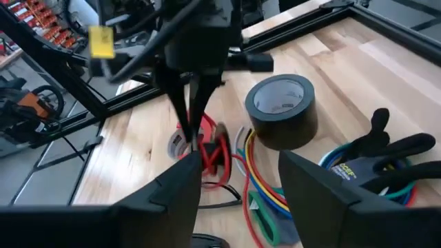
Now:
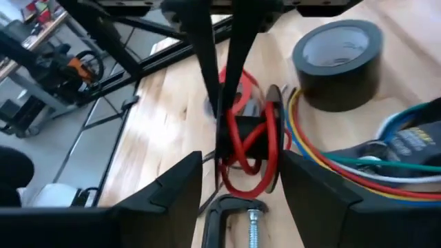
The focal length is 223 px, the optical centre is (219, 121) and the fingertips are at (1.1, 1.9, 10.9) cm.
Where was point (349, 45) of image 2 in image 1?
[291, 94]
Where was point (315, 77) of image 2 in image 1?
[265, 122]
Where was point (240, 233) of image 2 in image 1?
out of view
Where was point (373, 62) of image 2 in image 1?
[308, 109]
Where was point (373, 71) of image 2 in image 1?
[310, 116]
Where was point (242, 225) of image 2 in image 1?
out of view
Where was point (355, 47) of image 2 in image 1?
[296, 96]
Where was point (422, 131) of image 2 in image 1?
[347, 166]
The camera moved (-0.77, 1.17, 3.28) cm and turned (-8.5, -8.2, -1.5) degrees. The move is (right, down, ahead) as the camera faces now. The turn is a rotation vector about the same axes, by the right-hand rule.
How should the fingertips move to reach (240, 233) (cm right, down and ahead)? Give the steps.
In image 1: out of view, so can't triangulate
Depth: about 27.2 cm
Right of the camera: about 2.5 cm
Down from the camera: about 13.8 cm
Offset = (right, down, depth) - fingertips = (2.5, 13.8, 27.2) - (1.1, 1.9, 10.9) = (1.4, 11.9, 16.3) cm
Is that point where the fingertips would close? no
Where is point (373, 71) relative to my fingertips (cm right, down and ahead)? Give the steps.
In image 1: (310, 116)
Lens distortion: small, but the shift is too small to rely on once the turn is undone
Depth: about 26.7 cm
Right of the camera: about 18.7 cm
Down from the camera: about -6.1 cm
Offset = (right, down, depth) - fingertips = (18.7, -6.1, 26.7) - (1.1, 1.9, 10.9) = (17.6, -8.0, 15.8) cm
Is that point where the fingertips would close? no
